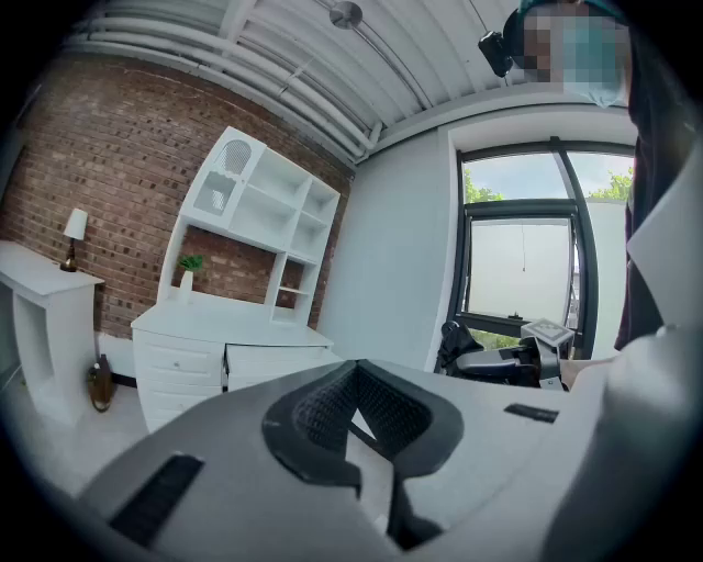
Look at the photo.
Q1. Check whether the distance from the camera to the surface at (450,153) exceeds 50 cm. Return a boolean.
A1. True

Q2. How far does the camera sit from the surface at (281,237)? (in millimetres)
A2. That's 1254 mm.

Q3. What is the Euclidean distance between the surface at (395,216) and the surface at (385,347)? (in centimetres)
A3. ~106.0 cm

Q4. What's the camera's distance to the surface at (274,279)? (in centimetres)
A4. Maybe 120.7 cm.

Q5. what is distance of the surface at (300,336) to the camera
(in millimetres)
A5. The camera is 1017 mm from the surface at (300,336).

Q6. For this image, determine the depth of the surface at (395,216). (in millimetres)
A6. I'd say 1342 mm.

